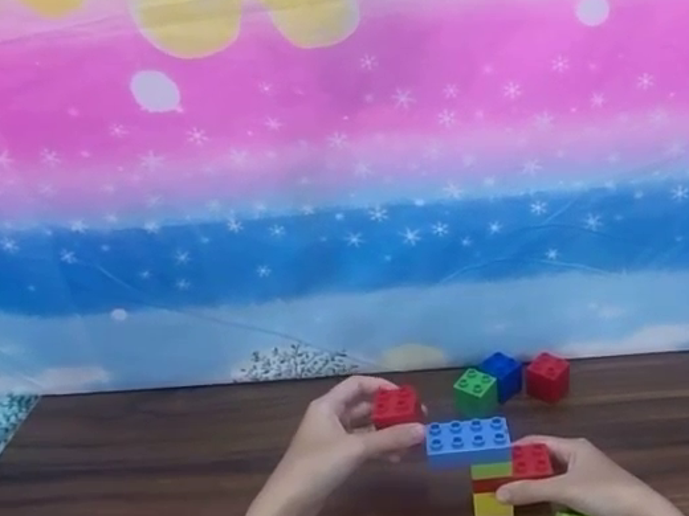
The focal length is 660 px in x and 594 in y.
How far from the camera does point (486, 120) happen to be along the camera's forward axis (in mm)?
566

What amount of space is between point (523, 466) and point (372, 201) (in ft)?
0.934

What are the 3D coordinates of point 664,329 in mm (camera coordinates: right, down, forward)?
(336, 83, 661)

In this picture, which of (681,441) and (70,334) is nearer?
(681,441)

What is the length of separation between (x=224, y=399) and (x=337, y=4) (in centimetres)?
46.2

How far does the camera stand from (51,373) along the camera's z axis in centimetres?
74.1

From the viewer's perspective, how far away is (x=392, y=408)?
0.494 metres

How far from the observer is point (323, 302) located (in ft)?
2.219

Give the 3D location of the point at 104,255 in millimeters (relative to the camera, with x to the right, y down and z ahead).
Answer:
(-218, -4, 651)

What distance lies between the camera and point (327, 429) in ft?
1.566

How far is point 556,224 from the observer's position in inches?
23.98

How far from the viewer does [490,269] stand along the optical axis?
2.108ft

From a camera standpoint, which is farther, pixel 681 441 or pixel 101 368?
pixel 101 368

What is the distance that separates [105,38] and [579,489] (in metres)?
0.529

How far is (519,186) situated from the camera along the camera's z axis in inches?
23.43

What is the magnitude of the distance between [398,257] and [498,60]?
225 mm

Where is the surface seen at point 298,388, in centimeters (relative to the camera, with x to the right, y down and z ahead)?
(-4.6, 15.7, 74.3)

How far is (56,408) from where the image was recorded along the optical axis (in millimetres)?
754

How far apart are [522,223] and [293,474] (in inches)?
12.75

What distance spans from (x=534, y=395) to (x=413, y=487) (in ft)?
0.532

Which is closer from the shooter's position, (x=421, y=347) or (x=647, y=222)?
(x=647, y=222)
